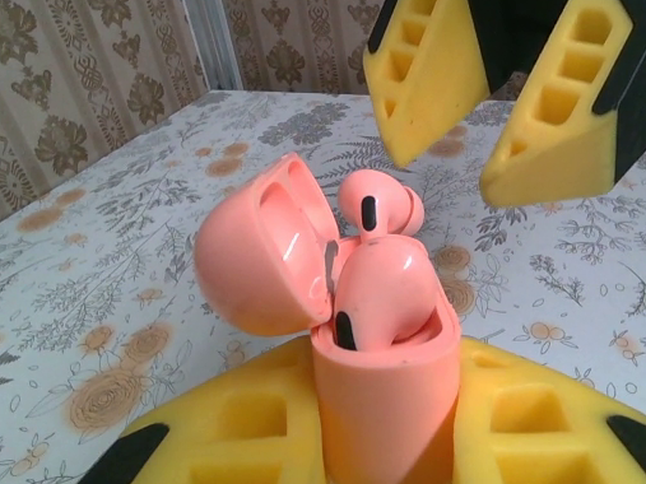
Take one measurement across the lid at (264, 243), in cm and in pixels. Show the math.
Real size ≈ 2.0 cm
Edge pixels: (233, 194), (315, 325)
Size in pixels = √((315 - 233)² + (325 - 194)²) = 155 px
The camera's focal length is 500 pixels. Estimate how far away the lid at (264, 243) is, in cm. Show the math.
Distance from the camera = focal length · real size / size in pixels = 500 · 2.0 / 155 = 6.5 cm
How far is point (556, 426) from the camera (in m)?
0.065
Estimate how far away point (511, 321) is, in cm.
31.5
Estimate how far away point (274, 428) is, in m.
0.071
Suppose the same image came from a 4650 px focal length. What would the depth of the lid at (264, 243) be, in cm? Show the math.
Distance from the camera = focal length · real size / size in pixels = 4650 · 2.0 / 155 = 60.0 cm
